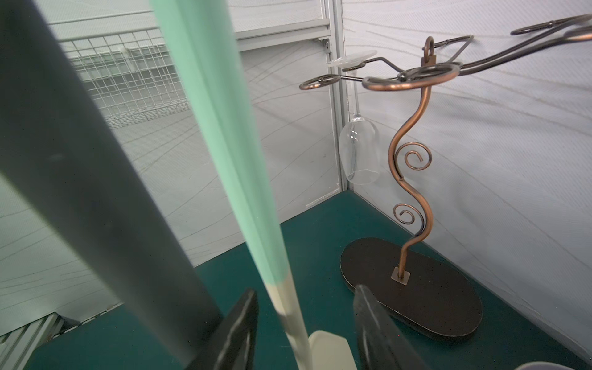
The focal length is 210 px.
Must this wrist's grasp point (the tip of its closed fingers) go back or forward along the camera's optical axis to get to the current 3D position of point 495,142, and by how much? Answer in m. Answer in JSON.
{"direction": "forward", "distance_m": 0.182}

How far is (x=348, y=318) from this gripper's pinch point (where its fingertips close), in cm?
30.8

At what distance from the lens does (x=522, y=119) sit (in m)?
0.246

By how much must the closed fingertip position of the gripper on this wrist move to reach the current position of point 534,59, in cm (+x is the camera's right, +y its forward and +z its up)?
(24.7, 12.6, 17.1)

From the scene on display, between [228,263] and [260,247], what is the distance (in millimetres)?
470

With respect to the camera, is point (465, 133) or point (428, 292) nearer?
point (465, 133)

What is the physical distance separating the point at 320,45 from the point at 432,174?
34.9 centimetres

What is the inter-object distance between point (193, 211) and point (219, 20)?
50.3 cm

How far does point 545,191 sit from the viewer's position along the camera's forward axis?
250mm

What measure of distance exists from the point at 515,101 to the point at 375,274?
30.9 centimetres

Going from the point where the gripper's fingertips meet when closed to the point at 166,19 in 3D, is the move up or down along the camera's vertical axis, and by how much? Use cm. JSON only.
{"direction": "up", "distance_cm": 7.8}

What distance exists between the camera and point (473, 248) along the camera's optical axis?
35.2 cm

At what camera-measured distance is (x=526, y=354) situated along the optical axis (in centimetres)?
27.7

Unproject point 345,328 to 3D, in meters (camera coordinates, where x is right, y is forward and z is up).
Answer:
(0.068, 0.333, -0.222)

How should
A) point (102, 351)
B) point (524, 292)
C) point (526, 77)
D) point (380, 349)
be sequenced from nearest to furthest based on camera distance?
point (380, 349) < point (526, 77) < point (524, 292) < point (102, 351)

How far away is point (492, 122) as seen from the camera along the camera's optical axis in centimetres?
27.3

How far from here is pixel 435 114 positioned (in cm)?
33.5

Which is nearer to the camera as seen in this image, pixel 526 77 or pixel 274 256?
pixel 274 256

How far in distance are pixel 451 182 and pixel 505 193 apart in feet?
0.234

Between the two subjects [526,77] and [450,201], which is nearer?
[526,77]

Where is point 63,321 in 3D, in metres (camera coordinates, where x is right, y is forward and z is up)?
(-0.510, 0.441, -0.279)

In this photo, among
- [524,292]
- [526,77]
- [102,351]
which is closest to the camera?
[526,77]

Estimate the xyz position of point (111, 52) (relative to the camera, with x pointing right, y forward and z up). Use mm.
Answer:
(-302, 326, 187)

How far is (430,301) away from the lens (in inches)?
13.05

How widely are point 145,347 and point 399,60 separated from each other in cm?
63.2

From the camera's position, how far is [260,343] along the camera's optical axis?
1.088ft

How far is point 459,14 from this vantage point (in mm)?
266
